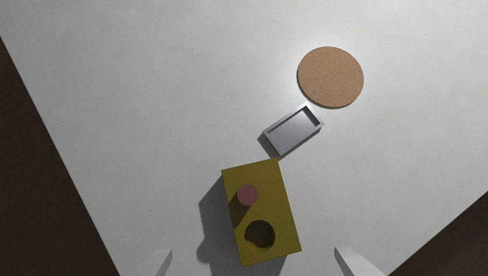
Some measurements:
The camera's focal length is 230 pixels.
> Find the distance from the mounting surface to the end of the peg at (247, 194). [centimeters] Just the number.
2.7
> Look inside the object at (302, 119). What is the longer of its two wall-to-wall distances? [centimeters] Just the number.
6.9
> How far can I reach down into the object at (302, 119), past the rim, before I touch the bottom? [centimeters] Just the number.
0.8
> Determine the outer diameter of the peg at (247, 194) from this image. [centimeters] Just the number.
2.2
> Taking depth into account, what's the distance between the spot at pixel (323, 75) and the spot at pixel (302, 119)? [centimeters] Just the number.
7.9
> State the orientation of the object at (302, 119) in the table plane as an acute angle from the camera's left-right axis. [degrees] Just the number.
35
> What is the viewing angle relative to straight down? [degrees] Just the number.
14
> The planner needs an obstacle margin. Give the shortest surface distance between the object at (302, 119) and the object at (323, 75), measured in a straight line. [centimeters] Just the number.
1.2
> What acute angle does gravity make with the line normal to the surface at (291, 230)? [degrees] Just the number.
0
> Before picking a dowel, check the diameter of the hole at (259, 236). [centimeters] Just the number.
3.4
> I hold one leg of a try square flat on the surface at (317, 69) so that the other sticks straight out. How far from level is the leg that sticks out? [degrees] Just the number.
90
